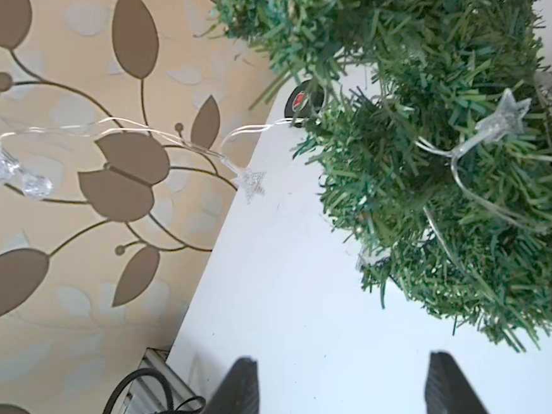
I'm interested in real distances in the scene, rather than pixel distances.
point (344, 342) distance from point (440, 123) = 402 mm
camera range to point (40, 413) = 833 mm
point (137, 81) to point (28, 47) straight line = 172 mm
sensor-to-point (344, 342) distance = 547 mm
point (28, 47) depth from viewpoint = 709 mm
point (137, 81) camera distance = 810 mm
